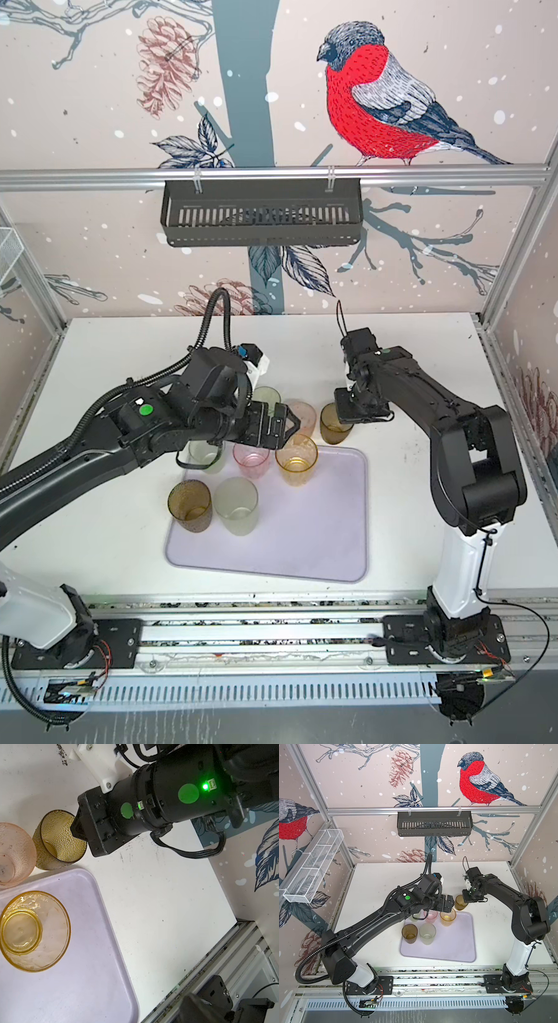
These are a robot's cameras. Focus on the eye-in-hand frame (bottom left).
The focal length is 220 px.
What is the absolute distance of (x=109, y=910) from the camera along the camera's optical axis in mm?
399

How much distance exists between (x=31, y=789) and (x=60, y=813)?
11.3 centimetres

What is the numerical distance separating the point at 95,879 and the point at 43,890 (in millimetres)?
93

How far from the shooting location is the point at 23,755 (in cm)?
34.3

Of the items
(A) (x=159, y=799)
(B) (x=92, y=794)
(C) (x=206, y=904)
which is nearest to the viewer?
(A) (x=159, y=799)

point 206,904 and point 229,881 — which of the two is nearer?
point 206,904

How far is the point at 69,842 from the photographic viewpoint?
12.91 inches

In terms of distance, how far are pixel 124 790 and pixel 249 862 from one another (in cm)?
50.1

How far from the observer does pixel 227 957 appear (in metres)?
0.59

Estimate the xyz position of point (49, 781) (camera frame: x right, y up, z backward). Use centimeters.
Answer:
(-16.2, 17.6, -36.9)

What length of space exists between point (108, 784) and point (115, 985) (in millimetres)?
299

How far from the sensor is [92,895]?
14.91 inches

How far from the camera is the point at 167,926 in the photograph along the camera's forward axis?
0.49 m

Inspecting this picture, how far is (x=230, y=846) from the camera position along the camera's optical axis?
2.137 feet

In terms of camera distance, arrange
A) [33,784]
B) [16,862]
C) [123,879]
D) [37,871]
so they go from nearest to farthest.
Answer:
[16,862], [37,871], [33,784], [123,879]

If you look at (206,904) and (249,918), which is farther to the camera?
(249,918)

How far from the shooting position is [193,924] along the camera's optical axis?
1.764 feet

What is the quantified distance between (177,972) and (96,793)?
1.235ft

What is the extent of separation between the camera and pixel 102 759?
0.759ft

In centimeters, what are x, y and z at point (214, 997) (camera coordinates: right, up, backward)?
(14.2, -21.8, -51.3)

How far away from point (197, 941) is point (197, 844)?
225 mm

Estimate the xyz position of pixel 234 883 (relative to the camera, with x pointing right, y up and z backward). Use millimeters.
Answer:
(237, 2, -683)

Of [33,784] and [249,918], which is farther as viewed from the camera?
[249,918]
